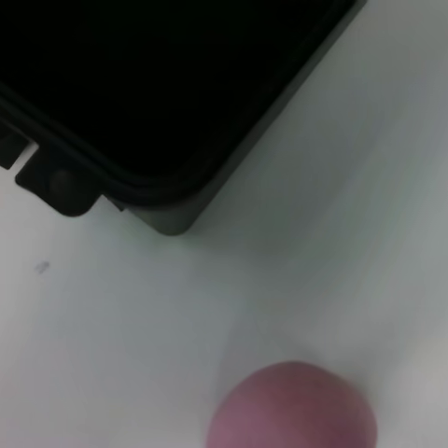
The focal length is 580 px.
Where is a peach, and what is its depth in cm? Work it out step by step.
Position in the image: (293, 411)
Opposite edges: (220, 405), (369, 405)
Apparent span = 369 - 220 = 149 px
Physical span ≈ 5.4 cm
Depth = focal length · physical span / apparent span = 580 · 5.4 / 149 = 21.0 cm
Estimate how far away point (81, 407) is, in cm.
22.9
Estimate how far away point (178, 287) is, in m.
0.23
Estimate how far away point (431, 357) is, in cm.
22.1
